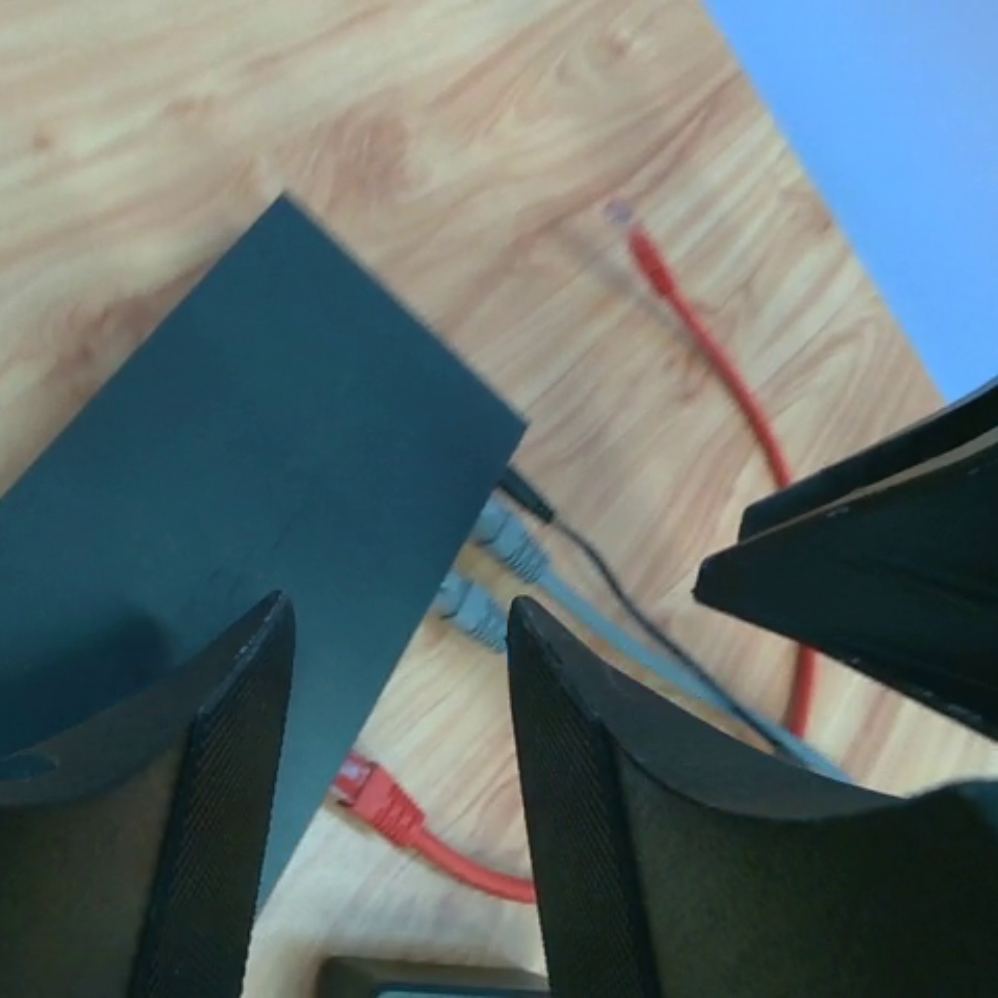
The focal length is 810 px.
Q: I need to line up with the switch at column 204, row 520. How far sideways (m)? A rough figure will do.
A: left by 0.05 m
